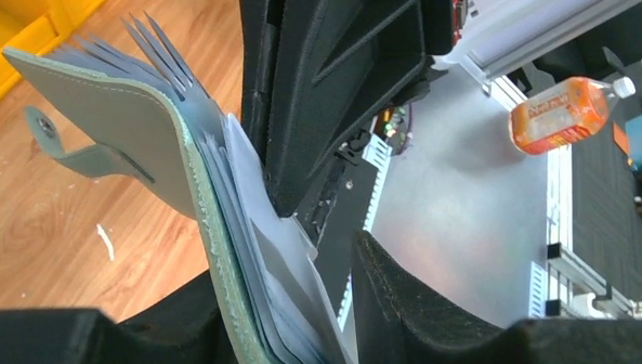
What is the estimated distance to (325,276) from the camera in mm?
526

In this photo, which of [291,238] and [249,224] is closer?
[249,224]

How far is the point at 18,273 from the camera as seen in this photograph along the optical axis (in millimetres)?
358

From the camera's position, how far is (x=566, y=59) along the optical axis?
222.9 centimetres

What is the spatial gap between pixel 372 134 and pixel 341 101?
517 millimetres

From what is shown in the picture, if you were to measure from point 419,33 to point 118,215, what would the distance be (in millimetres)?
348

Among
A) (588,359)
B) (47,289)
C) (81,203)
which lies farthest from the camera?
(81,203)

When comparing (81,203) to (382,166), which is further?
(382,166)

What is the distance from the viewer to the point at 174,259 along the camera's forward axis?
0.435 m

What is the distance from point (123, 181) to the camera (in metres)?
0.428

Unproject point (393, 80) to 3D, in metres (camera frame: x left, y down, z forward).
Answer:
(-0.024, -0.033, 0.154)

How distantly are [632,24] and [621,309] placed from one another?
177.1 centimetres

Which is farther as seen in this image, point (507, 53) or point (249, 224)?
point (507, 53)

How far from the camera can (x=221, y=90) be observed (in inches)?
20.67

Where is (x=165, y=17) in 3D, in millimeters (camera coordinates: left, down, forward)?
(172, -181, 509)

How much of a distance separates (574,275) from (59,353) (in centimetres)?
94.7

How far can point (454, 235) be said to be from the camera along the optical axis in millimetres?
691

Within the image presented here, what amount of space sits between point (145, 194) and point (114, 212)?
3.4 centimetres

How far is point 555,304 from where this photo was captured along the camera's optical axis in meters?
0.772

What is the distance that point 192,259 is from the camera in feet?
1.459

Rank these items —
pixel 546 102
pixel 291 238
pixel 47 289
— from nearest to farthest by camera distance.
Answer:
pixel 291 238 → pixel 47 289 → pixel 546 102

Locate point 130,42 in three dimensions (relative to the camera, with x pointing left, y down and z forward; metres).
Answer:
(0.197, -0.144, 0.476)

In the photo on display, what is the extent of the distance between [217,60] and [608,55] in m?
2.093
